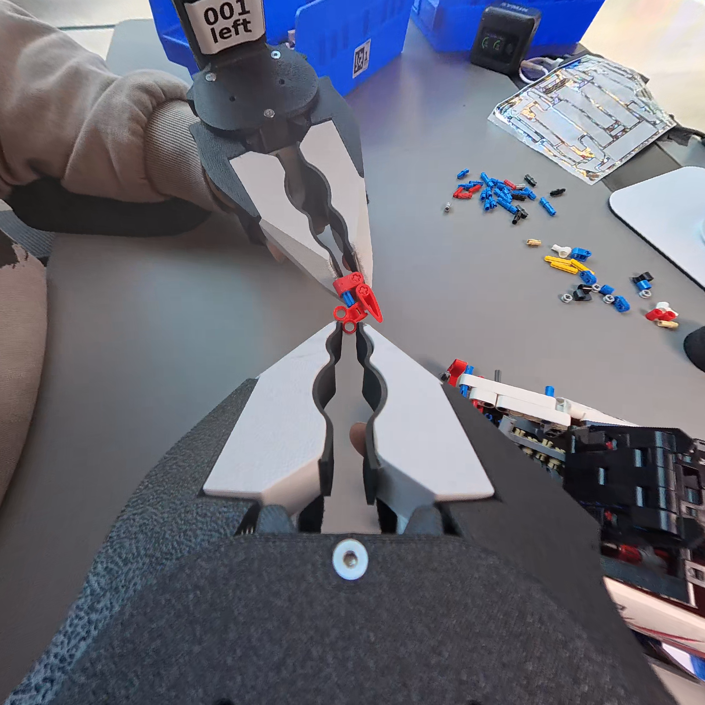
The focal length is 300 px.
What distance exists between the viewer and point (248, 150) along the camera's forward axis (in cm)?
17.2

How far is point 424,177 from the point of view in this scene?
0.34 metres

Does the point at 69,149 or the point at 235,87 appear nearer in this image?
the point at 235,87

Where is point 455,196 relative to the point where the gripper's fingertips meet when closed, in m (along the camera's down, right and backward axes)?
(-0.154, 0.111, -0.166)

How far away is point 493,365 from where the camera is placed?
0.768 ft

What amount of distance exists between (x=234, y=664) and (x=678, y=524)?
15.2 cm

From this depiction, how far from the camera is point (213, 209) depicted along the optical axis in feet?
0.89

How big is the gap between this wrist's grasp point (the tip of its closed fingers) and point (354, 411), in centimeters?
8.4

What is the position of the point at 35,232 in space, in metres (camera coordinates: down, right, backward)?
(-0.114, -0.303, -0.282)

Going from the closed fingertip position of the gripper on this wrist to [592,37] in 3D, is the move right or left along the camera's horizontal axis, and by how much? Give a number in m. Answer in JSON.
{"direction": "right", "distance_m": 1.836}

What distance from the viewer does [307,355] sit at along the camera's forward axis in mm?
108

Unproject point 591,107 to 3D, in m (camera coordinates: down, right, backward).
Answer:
(-0.313, 0.305, -0.377)

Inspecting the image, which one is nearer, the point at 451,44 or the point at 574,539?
the point at 574,539

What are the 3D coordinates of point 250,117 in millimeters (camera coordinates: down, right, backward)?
(-132, -57, -166)

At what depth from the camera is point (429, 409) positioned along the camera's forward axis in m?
0.09

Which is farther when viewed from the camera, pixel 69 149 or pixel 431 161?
pixel 431 161

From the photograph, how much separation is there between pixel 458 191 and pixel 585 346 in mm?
199

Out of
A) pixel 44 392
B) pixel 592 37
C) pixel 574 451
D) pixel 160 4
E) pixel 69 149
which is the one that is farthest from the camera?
pixel 592 37

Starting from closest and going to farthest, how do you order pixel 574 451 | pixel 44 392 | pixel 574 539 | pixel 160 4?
pixel 574 539 < pixel 574 451 < pixel 44 392 < pixel 160 4

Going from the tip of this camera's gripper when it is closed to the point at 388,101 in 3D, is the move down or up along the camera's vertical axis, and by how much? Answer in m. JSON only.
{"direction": "up", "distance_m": 0.328}

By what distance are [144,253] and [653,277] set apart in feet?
1.53

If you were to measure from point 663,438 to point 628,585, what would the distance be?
73 mm

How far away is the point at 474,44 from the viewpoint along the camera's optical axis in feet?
1.45

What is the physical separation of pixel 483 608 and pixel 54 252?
1.279 ft

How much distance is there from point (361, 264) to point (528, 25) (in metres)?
0.51

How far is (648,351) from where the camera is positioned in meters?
0.24

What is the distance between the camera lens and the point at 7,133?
23.5 cm
